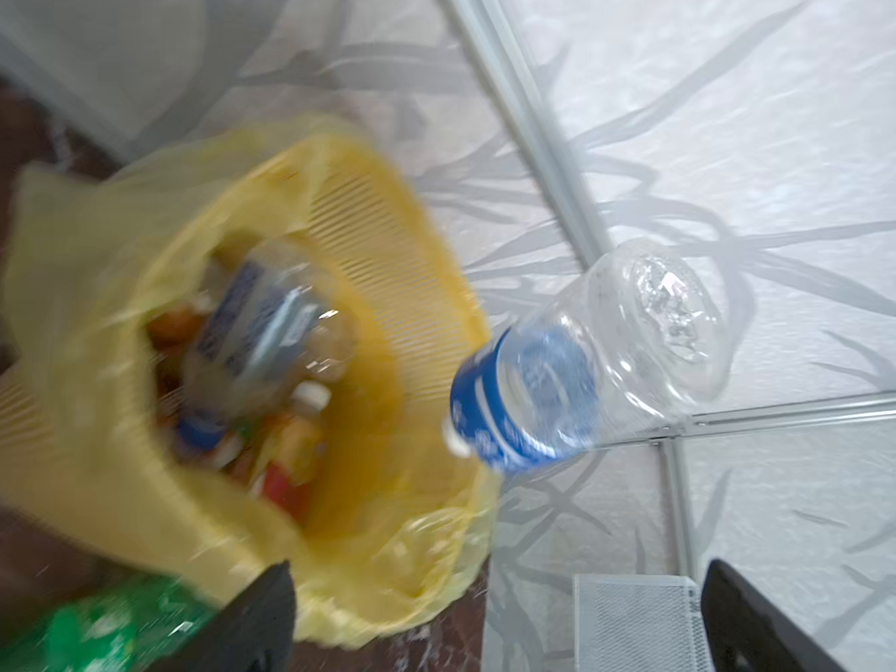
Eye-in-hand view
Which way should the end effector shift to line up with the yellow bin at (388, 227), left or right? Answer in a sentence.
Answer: With the gripper as reference, the yellow bin at (388, 227) sits to the left.
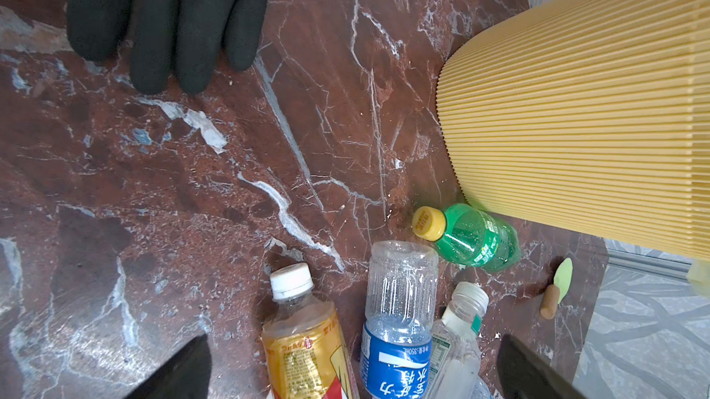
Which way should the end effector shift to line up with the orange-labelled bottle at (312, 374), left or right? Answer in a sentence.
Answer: With the gripper as reference, the orange-labelled bottle at (312, 374) sits to the left.
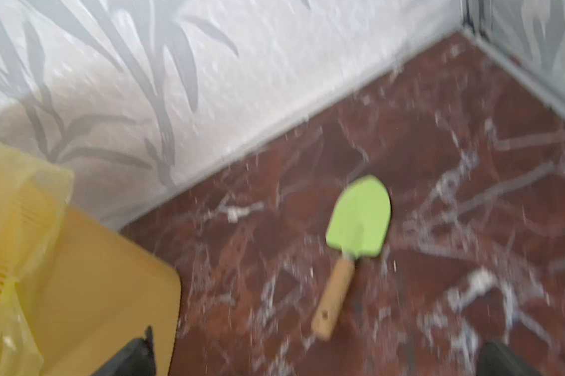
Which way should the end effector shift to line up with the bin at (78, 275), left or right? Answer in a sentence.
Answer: With the gripper as reference, the bin at (78, 275) sits to the left.
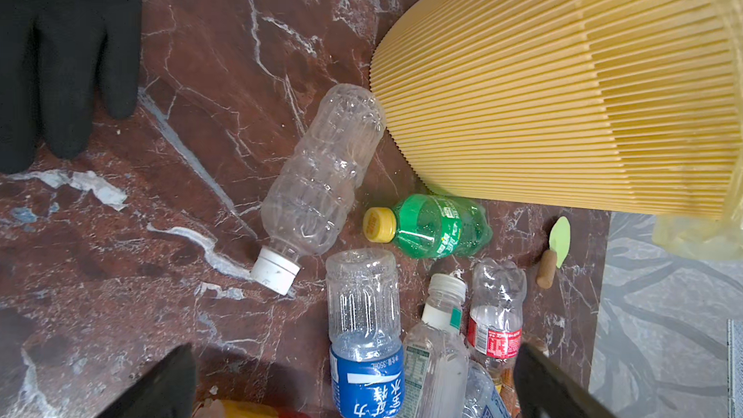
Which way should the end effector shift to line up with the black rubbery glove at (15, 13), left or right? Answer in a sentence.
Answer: With the gripper as reference, the black rubbery glove at (15, 13) sits to the left.
